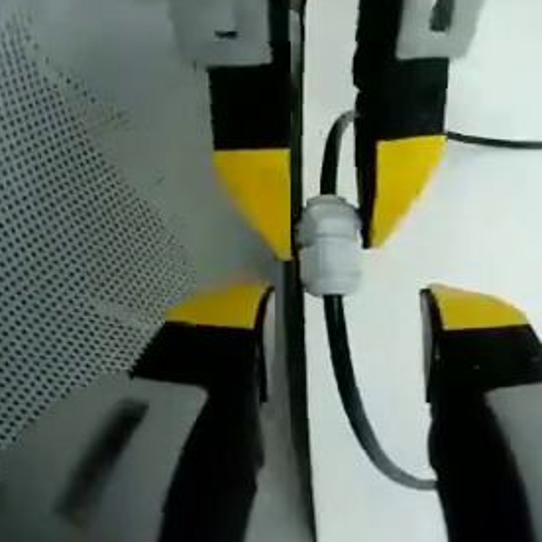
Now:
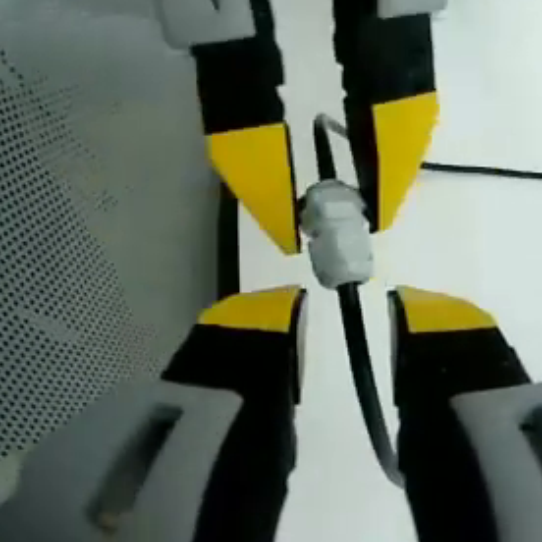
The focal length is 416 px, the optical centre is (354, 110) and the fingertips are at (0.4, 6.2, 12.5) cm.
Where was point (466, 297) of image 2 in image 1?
[498, 294]
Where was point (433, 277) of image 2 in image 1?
[487, 262]
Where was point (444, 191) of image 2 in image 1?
[503, 167]
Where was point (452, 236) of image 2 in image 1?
[510, 217]
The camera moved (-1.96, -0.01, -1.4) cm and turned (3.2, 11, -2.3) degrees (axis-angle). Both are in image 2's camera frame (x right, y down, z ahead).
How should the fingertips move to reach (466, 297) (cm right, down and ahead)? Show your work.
In image 1: (498, 294)
Lens distortion: too large to triangulate
Depth ≈ 28.9 cm
Right of the camera ≈ 8.6 cm
Down from the camera ≈ 14.4 cm
Offset = (right, down, depth) - fingertips = (8.6, 14.4, 28.9) - (0.4, 6.2, 12.5) = (8.2, 8.2, 16.4) cm
Is that point where the fingertips would close? no
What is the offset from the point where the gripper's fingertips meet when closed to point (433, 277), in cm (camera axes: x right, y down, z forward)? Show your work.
In image 1: (487, 262)
Lens distortion: too large to triangulate
Depth ≈ 29.4 cm
Right of the camera ≈ 6.0 cm
Down from the camera ≈ 12.7 cm
Offset = (right, down, depth) - fingertips = (6.0, 12.7, 29.4) - (0.4, 6.2, 12.5) = (5.6, 6.5, 16.9) cm
Is that point where the fingertips would close? no
